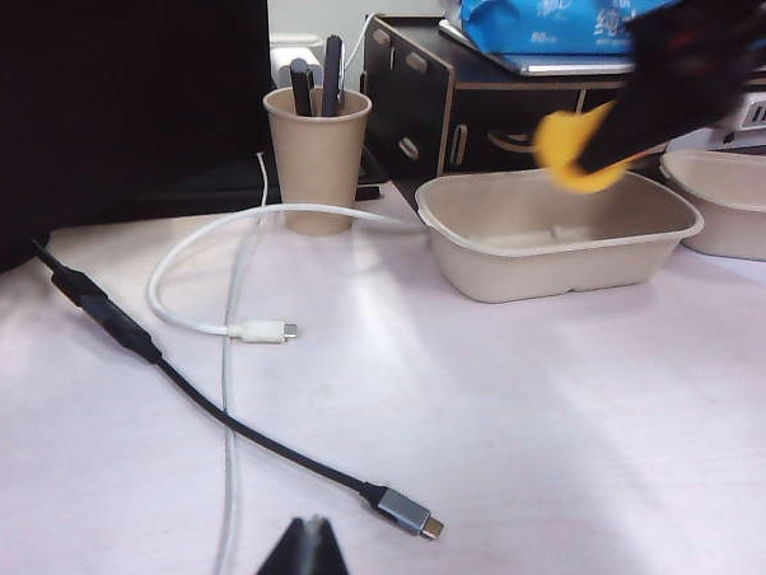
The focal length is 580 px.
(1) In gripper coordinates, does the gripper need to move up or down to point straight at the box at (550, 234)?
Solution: Down
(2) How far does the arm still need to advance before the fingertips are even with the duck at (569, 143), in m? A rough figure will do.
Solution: About 0.26 m
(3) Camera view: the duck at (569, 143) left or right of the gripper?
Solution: Right
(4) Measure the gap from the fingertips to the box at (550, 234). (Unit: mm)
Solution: About 398 mm
